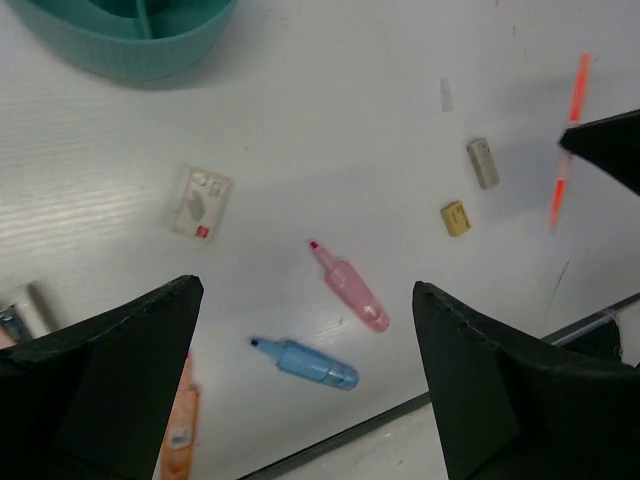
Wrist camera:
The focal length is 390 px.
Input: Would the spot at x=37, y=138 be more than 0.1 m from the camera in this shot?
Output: Yes
